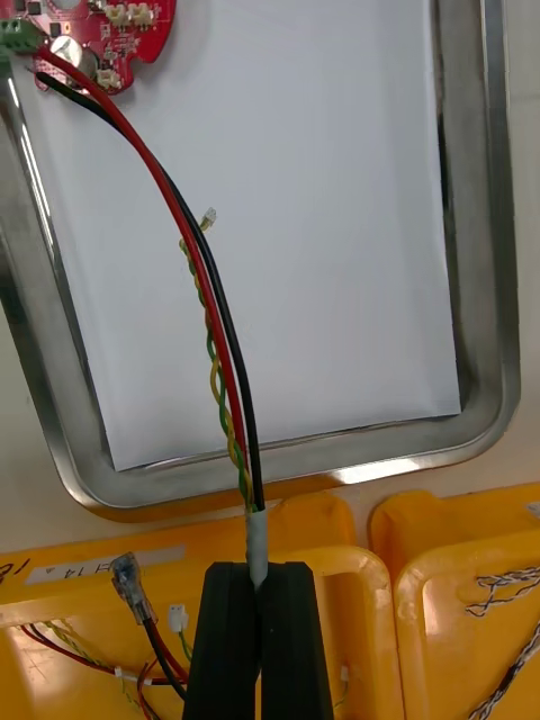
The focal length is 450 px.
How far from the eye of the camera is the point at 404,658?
0.771 feet

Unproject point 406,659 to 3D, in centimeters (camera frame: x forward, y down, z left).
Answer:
(23.5, 16.1, -7.8)

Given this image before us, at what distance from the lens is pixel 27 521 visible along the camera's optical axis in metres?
0.28

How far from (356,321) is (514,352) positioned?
85 mm

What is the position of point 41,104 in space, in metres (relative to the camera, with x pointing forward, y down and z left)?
(0.223, -0.130, 0.111)

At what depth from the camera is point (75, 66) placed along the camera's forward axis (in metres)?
0.21

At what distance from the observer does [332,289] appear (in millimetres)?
250

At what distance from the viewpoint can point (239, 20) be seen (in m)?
0.22

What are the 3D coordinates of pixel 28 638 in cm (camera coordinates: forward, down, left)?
(29.7, 18.9, 15.7)

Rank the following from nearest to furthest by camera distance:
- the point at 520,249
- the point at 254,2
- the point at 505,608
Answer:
the point at 254,2 < the point at 520,249 < the point at 505,608

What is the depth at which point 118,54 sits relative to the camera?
20.8 centimetres

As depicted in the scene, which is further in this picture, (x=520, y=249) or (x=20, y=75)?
(x=520, y=249)

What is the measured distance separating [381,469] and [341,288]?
0.10 m

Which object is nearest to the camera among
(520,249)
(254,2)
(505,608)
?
(254,2)

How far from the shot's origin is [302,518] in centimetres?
26.8

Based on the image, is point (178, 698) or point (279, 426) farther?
point (178, 698)

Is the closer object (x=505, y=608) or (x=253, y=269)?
(x=253, y=269)

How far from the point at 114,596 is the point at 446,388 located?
21.4cm

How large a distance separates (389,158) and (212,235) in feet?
0.34

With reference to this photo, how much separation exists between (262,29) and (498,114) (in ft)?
0.40

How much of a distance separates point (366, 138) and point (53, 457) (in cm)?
23.8

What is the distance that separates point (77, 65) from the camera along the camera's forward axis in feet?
0.69

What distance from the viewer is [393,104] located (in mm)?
228
